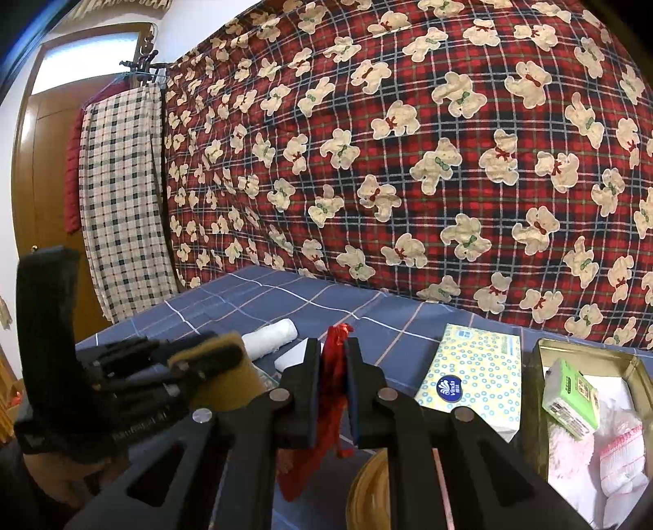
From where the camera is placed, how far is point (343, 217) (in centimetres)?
41.8

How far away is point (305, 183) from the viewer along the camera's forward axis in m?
0.43

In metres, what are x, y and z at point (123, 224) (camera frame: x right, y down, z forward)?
(-0.794, -0.217, 0.706)

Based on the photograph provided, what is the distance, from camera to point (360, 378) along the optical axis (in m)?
0.09

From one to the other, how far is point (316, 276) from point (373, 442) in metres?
0.49

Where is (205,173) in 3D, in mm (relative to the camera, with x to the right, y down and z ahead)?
(-384, -335, 660)

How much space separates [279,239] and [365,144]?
0.29m

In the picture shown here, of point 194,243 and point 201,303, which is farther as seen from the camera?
point 194,243

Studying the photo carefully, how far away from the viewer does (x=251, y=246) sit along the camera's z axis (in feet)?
2.13

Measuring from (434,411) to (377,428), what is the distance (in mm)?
22

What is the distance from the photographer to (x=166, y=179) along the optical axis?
30.24 inches

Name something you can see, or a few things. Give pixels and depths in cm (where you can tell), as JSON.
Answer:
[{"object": "red teddy-bear quilt", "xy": [408, 163], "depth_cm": 31.5}, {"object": "yellow tissue pack", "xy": [474, 374], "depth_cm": 17.7}, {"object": "red fabric pouch", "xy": [333, 391], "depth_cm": 10.6}, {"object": "white rolled cloth", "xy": [271, 336], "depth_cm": 30.9}, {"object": "open metal tin", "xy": [542, 407]}, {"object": "green packet", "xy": [571, 397]}]

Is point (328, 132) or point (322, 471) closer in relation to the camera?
point (322, 471)

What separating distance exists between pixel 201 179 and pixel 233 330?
0.58 meters

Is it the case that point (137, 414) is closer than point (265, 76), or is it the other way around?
point (137, 414)

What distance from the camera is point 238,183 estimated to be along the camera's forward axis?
0.53 m

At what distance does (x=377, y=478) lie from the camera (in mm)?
112

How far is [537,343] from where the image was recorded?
200 millimetres
